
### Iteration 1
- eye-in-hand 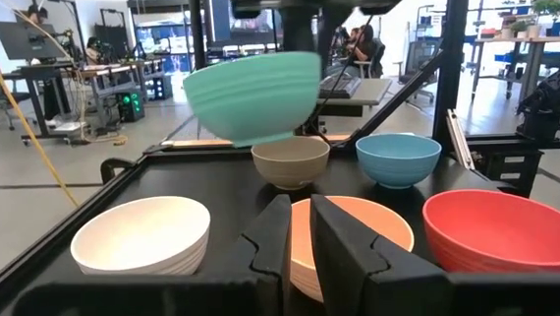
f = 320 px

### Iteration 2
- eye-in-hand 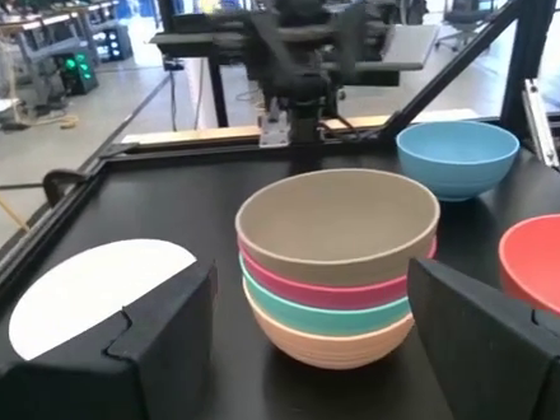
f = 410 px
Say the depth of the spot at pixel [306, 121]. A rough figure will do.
about 0.7 meters
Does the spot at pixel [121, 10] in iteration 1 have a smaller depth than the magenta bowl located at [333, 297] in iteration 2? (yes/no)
no
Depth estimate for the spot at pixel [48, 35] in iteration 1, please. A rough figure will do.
about 3.4 meters
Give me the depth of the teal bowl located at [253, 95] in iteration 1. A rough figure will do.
about 0.3 meters
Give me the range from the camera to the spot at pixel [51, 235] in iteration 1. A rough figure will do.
about 0.5 meters
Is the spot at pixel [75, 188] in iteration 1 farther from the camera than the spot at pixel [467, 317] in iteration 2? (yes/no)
yes
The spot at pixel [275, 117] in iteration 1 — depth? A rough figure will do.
about 0.3 meters
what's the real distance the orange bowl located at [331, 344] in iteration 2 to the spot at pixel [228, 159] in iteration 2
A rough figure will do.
about 0.5 meters
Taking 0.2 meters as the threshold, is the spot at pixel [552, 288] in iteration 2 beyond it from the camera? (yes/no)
yes
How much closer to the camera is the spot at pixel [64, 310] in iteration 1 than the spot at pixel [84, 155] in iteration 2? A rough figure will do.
2.9 meters
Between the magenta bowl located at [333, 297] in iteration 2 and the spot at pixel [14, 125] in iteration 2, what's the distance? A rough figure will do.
about 4.1 meters
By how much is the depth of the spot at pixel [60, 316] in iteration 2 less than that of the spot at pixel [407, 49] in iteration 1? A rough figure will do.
3.9 meters
